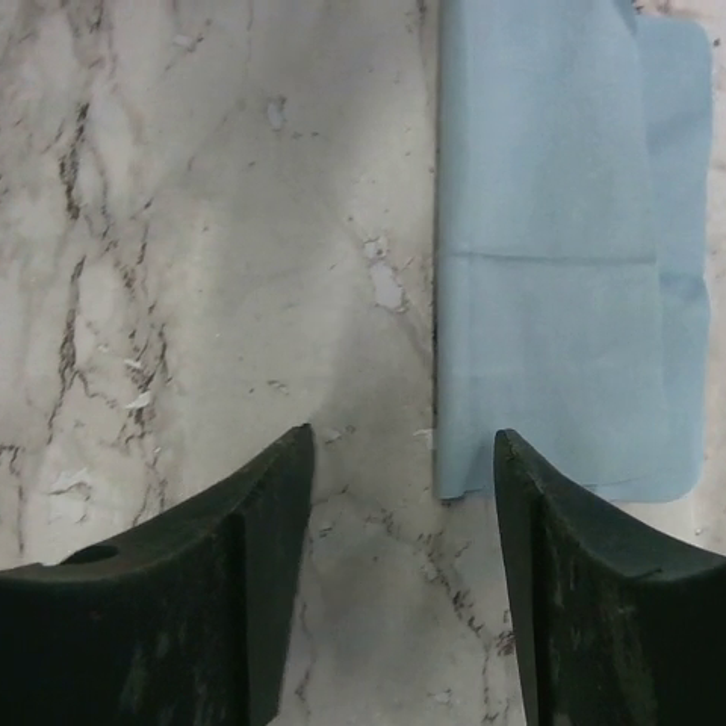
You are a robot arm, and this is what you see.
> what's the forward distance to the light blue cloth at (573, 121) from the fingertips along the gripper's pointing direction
2.9 inches
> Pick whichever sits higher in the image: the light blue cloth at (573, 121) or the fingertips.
The light blue cloth at (573, 121)
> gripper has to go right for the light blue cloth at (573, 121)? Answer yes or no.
Yes
